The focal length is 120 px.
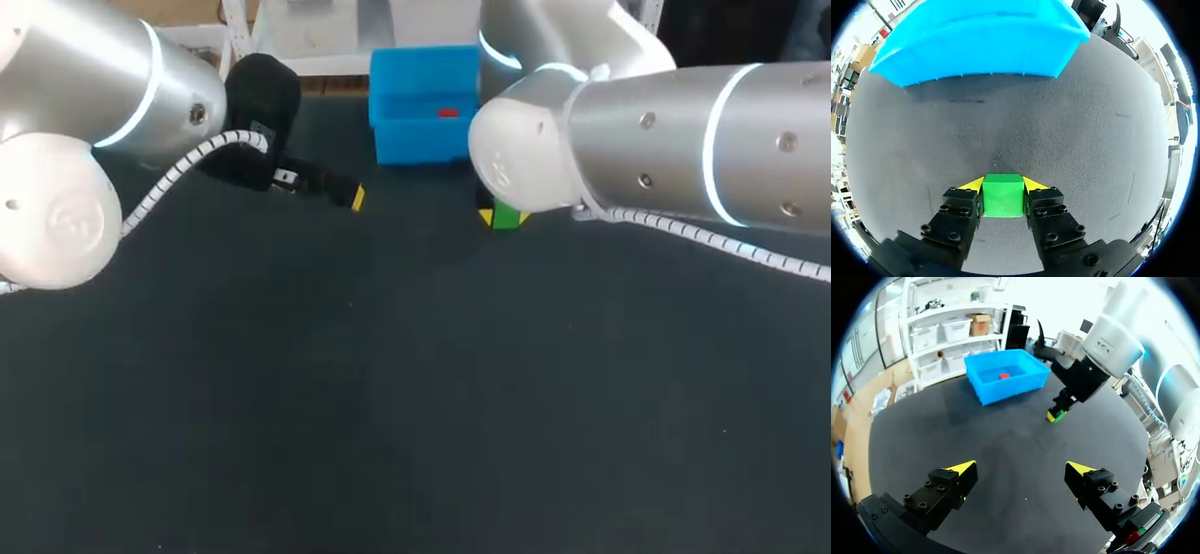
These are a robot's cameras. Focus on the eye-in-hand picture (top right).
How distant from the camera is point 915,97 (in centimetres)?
11.5

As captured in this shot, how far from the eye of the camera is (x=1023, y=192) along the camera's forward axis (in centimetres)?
8.3

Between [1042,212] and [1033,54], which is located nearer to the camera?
[1042,212]

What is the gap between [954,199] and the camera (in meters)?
0.066

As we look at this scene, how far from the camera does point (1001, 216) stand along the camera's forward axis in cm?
7.9

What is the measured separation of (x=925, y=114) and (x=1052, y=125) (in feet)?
0.448

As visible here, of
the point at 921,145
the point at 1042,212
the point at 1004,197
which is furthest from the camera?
the point at 921,145

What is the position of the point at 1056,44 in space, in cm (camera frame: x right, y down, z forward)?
(3.7, -6.9, 7.0)

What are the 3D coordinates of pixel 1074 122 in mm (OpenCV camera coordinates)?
(67, -13, 112)

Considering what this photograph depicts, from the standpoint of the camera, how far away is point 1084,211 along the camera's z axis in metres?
0.100

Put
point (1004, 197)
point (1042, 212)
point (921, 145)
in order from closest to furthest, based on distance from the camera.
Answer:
point (1042, 212), point (1004, 197), point (921, 145)

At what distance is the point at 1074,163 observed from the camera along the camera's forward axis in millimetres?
107

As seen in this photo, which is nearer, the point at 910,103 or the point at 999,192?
the point at 999,192

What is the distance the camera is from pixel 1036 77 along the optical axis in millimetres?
117

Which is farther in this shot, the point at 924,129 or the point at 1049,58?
the point at 924,129

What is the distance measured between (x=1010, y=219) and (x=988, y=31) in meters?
0.161

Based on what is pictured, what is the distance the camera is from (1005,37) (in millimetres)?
68

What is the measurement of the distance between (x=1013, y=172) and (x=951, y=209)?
6.3 centimetres

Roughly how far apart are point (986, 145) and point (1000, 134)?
0.053ft

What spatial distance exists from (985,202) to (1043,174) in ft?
0.189

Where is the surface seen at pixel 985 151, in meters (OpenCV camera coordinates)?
(-0.021, 0.015, 0.109)

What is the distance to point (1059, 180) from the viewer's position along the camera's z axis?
105 millimetres

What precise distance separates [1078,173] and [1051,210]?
0.206 feet
